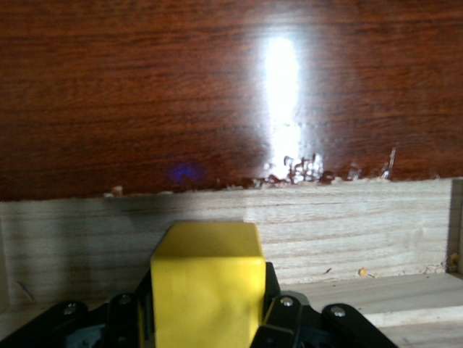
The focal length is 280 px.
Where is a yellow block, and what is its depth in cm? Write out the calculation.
Position in the image: (207, 264)
Edge pixels: (153, 285), (264, 285)
Apparent size = 264 − 153 = 111 px
True size ≈ 4.8 cm
Depth = focal length × true size / apparent size = 280 × 4.8 / 111 = 12.1 cm
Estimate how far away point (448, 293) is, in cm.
17.5
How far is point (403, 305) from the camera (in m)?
0.164
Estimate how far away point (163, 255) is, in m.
0.122
